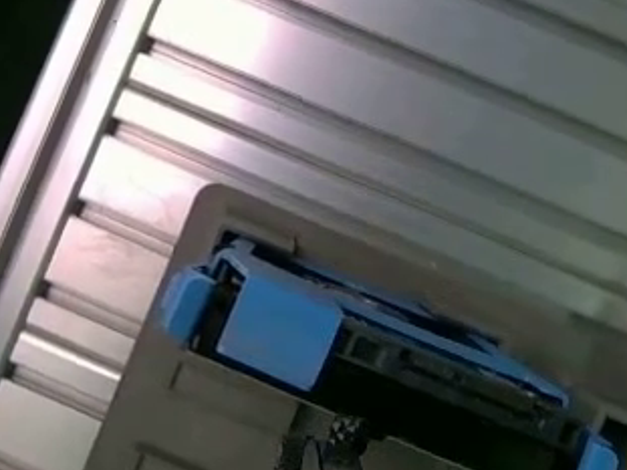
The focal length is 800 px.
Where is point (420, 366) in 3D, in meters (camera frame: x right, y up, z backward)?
(0.027, -0.033, -0.207)

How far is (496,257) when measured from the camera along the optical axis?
0.362 meters

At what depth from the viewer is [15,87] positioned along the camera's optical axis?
3.690 ft

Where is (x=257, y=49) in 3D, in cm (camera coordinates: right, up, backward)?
(-2.6, 8.4, -35.3)

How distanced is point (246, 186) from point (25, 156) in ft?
0.331

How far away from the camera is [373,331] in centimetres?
20.7

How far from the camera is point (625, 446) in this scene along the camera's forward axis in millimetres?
335

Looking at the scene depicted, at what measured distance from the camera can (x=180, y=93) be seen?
35.4 cm

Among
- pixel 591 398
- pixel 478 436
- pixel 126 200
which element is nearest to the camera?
pixel 478 436

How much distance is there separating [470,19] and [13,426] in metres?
0.274

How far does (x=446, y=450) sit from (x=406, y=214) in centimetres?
16.4

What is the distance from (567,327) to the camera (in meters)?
0.361

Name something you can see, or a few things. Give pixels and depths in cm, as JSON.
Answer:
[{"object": "disk", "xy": [382, 341], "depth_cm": 20.7}]

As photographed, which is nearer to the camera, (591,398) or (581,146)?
(591,398)

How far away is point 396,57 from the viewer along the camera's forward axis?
35.5 cm

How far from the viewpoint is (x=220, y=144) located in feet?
1.167

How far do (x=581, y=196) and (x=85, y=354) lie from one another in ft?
0.761
